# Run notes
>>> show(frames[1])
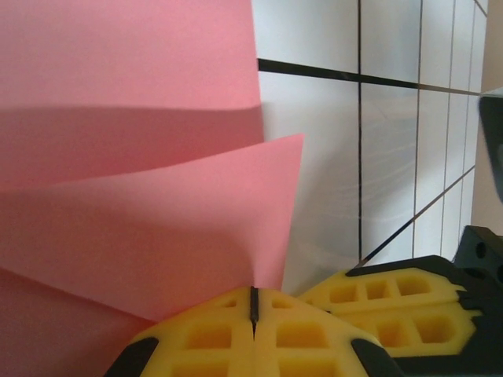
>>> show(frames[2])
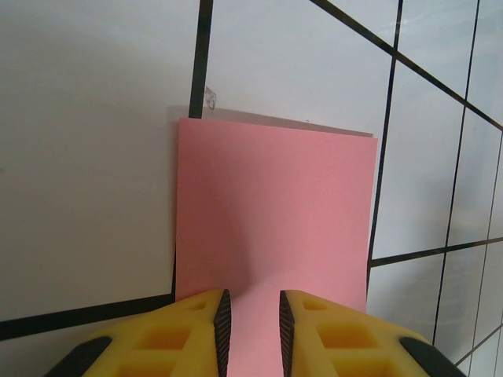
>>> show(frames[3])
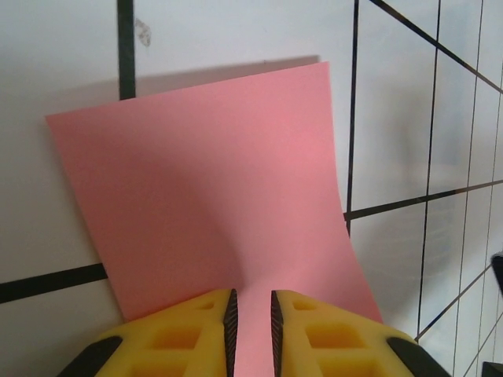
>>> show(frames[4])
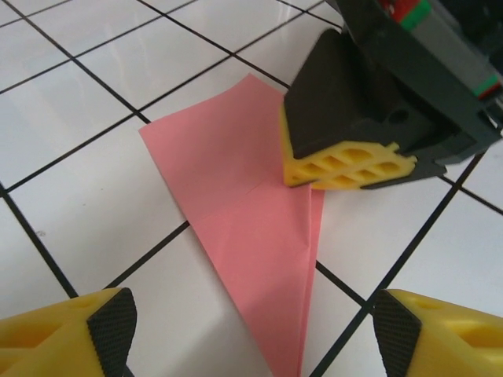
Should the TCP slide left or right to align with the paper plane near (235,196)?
left
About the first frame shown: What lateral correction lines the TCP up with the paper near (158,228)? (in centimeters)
left by 2.4
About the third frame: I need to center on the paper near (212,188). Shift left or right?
left
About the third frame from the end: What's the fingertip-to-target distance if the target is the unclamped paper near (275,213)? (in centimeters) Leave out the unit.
3.0
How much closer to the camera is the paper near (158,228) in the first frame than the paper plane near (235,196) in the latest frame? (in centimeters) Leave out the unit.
11.1
